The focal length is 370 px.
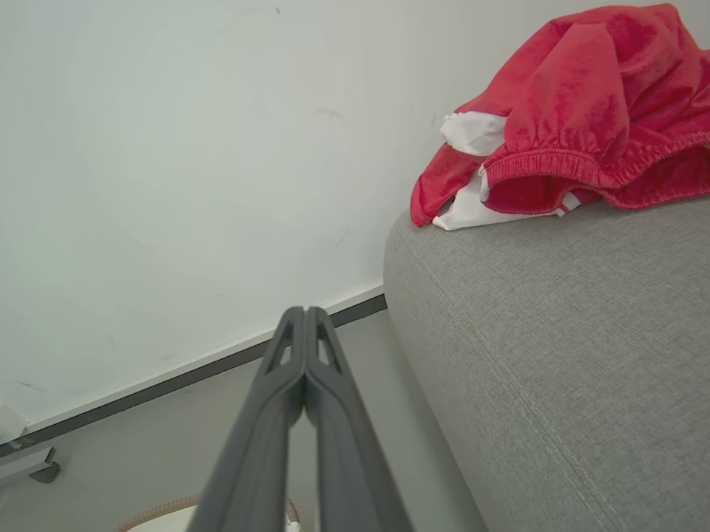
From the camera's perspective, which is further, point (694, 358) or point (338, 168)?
point (338, 168)

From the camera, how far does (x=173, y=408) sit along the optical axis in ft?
2.595

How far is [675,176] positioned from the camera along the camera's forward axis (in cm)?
26.1

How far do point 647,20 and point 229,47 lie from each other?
0.510 m

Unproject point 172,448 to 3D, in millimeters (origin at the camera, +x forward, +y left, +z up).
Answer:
(696, 393, -394)

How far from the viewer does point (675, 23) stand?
0.276m

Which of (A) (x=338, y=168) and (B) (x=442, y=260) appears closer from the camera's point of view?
(B) (x=442, y=260)

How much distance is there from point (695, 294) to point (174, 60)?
66.1cm

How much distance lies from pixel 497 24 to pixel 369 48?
0.683 ft

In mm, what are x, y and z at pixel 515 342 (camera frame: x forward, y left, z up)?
(253, -107, -52)

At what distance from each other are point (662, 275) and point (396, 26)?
0.532m

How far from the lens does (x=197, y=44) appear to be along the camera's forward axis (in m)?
0.537

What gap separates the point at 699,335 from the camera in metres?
0.195

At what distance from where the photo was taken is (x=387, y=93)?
63.0 cm

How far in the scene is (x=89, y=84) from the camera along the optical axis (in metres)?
0.525

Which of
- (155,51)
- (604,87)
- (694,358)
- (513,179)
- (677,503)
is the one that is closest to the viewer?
(677,503)

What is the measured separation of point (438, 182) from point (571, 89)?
0.177m

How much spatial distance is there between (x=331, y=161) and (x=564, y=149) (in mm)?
460

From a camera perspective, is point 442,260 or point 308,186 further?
point 308,186

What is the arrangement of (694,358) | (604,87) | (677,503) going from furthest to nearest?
(604,87)
(694,358)
(677,503)

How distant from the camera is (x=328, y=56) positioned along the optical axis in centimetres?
58.5

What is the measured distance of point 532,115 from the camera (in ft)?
0.889

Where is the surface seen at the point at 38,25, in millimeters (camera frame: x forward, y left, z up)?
(477, 463, 360)
